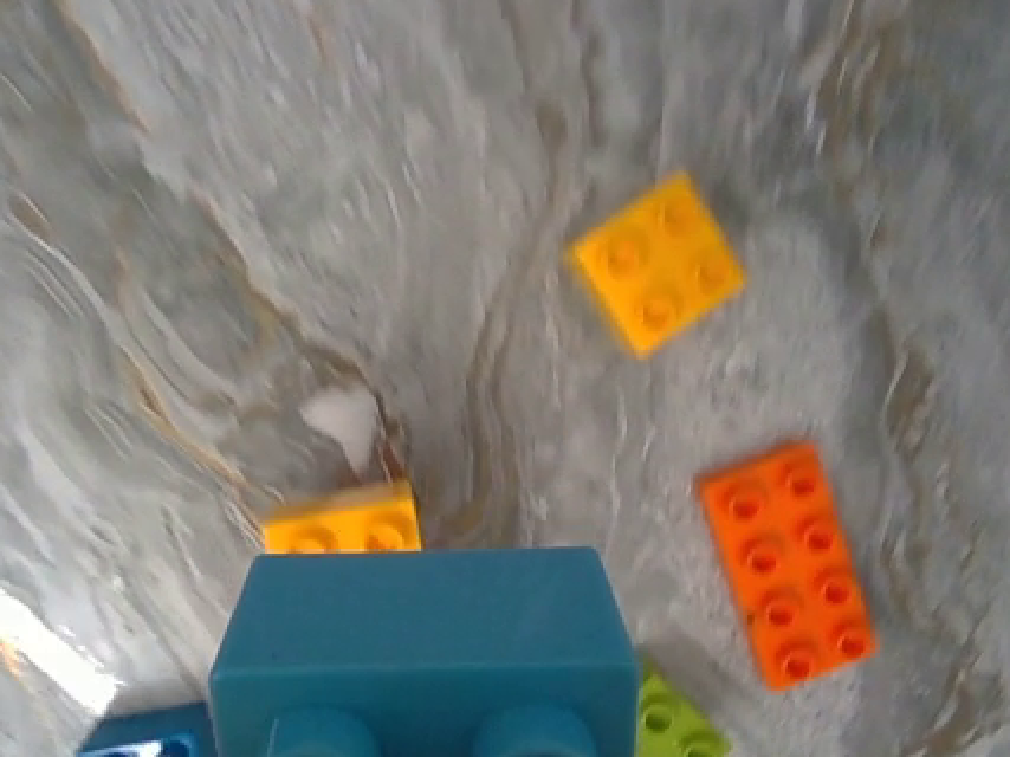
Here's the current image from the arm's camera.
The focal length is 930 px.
In a horizontally flipped copy of this photo, which side of the orange brick near (772, 509) would the blue brick near (424, 710) be on: left or right?
A. right B. left
A.
Is `depth(the blue brick near (424, 710)) - depth(the orange brick near (772, 509))` negative or positive?
A. positive B. negative
B.
Someone named the side of the blue brick near (424, 710) that the orange brick near (772, 509) is on and got it wrong. Which side did they name, right or left?
A. right B. left
B.
